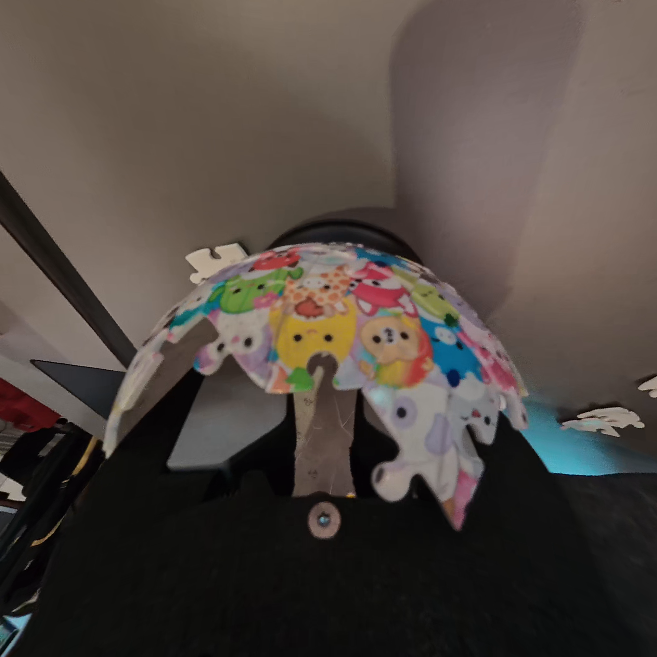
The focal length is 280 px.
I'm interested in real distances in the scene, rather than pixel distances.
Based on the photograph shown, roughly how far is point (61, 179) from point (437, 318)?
0.160 m

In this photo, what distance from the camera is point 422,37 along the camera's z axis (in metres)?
0.075

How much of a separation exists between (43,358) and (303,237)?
0.902ft

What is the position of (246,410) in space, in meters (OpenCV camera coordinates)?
(-0.022, 0.022, 0.074)

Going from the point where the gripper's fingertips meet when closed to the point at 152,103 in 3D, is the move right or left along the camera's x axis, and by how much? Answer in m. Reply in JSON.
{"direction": "left", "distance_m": 0.058}

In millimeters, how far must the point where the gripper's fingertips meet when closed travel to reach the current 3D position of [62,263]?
150

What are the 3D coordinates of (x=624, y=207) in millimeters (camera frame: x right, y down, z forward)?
(109, -44, 101)

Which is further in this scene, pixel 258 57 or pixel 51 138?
pixel 51 138

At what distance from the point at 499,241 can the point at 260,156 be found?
102 millimetres

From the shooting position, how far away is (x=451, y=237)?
0.386 ft

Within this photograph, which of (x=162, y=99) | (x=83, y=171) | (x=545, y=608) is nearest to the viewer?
(x=545, y=608)

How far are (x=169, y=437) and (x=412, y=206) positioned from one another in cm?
11.3

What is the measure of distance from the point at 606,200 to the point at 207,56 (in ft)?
0.469

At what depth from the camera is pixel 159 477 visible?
0.060 metres

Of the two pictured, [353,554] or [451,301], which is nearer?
[353,554]

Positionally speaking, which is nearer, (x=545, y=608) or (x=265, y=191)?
(x=545, y=608)

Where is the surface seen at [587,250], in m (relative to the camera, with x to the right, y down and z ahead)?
(0.108, -0.033, 0.115)

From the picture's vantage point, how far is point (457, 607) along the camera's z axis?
40 millimetres

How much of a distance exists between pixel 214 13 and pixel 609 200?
0.464 ft

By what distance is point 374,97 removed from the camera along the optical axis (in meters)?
0.086

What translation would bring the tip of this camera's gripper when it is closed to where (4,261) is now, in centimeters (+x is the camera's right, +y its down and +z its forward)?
(-18.2, -2.9, 1.3)

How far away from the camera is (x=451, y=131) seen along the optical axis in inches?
3.56

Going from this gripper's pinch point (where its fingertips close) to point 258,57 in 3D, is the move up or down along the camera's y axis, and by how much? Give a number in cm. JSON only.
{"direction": "up", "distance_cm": 7.1}

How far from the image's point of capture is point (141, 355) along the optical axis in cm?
6.7

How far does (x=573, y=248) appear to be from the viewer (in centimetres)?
11.5

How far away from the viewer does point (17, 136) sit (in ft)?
0.346

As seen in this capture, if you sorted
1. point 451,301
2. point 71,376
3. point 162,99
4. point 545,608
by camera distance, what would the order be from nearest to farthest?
point 545,608, point 451,301, point 162,99, point 71,376
